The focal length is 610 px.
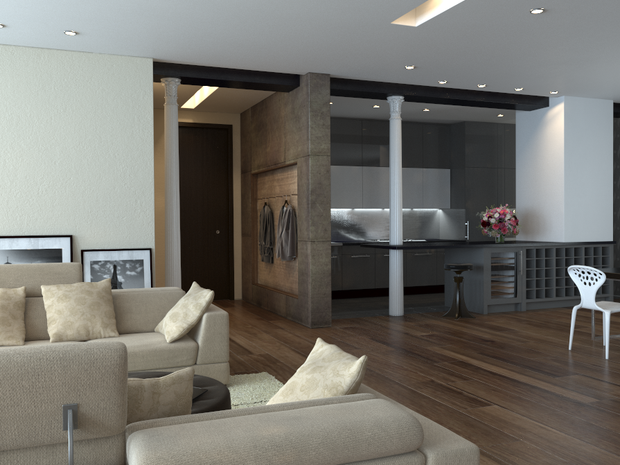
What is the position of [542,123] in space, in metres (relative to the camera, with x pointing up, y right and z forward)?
(1.61, 3.41, 9.02)

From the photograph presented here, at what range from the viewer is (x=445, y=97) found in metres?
8.22

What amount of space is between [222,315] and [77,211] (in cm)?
253

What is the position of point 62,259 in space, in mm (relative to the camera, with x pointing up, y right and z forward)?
(-270, -2469, 6129)

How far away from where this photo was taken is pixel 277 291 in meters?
8.34

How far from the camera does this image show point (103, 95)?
20.7ft

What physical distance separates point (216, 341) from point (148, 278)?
2.17 m

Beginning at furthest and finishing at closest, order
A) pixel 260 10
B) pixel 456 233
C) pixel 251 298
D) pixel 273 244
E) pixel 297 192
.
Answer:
pixel 456 233 > pixel 251 298 > pixel 273 244 > pixel 297 192 > pixel 260 10

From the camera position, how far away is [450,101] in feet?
27.8

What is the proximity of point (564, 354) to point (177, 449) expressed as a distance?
16.5 ft

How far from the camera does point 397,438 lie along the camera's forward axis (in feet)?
5.67

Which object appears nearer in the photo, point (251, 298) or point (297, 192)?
point (297, 192)

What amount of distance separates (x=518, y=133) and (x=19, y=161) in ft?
23.1

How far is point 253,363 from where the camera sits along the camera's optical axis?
5.46 meters

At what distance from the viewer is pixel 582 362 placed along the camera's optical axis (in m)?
5.43

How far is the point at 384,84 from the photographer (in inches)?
310

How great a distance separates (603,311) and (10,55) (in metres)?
6.11

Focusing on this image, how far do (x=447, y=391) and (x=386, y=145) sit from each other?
21.8 feet

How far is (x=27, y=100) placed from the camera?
6.04 metres

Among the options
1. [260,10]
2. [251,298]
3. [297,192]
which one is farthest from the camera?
[251,298]

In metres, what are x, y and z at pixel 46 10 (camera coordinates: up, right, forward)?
(1.81, -2.15, 5.00)

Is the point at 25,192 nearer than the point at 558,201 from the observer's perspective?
Yes
